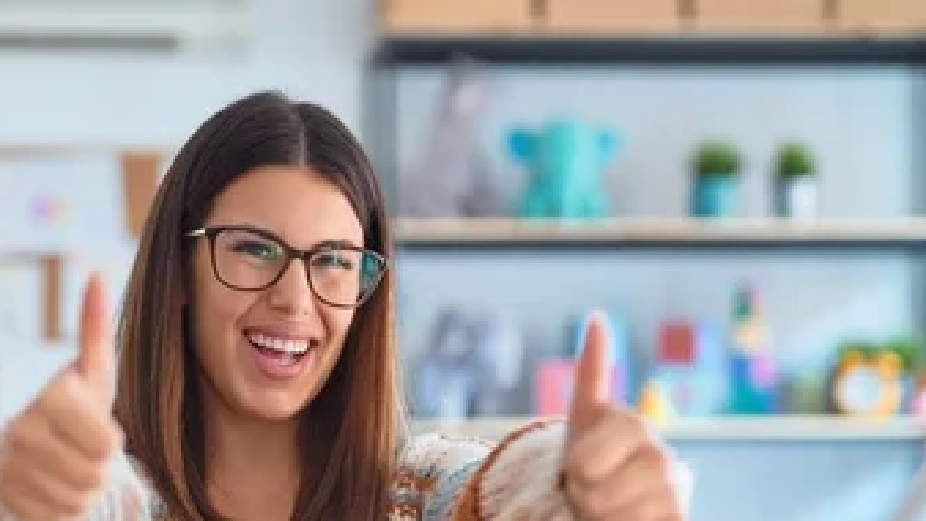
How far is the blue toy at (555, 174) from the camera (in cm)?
403.1
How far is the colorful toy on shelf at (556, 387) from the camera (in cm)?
410.9
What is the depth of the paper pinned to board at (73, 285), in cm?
428.9
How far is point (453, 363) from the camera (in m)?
4.14
